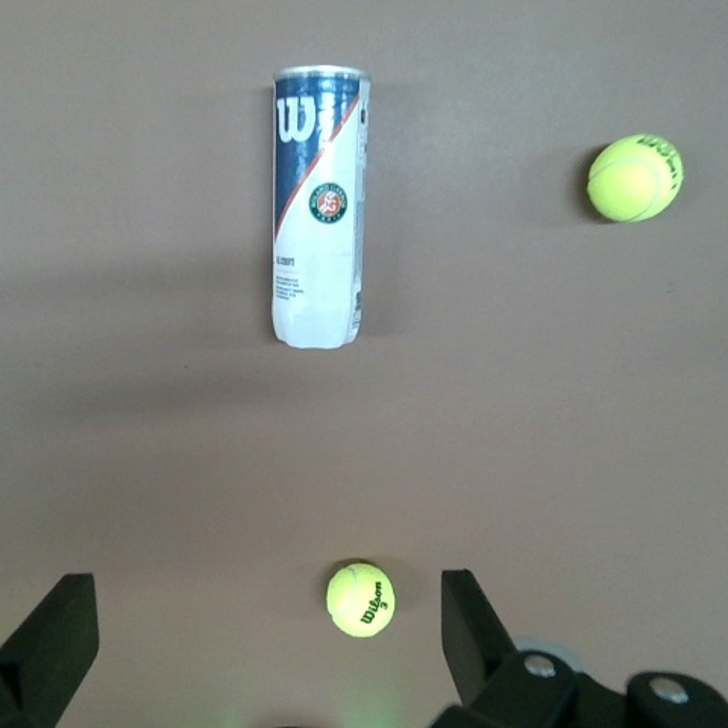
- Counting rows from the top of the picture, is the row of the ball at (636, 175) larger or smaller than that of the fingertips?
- smaller
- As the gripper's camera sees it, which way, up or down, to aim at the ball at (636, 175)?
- up
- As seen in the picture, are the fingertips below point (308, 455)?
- yes
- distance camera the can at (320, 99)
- approx. 41.9 centimeters
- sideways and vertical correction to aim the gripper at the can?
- 2.2 centimeters right, 22.0 centimeters up
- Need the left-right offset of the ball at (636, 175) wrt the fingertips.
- 26.8 centimeters right
